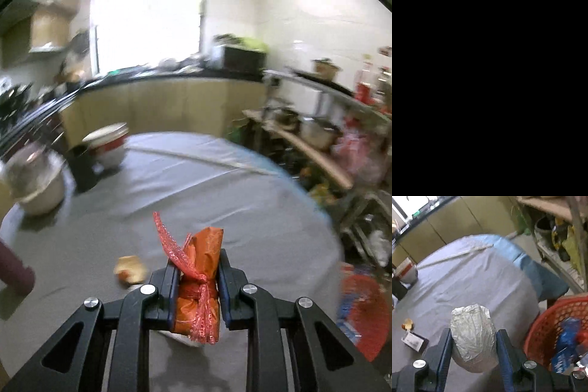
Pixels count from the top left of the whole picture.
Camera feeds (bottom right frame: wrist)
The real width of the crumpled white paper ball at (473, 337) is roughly 3.0 centimeters.
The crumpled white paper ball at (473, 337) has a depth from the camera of 11.0 centimeters.
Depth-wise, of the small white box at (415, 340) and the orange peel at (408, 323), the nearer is the small white box.
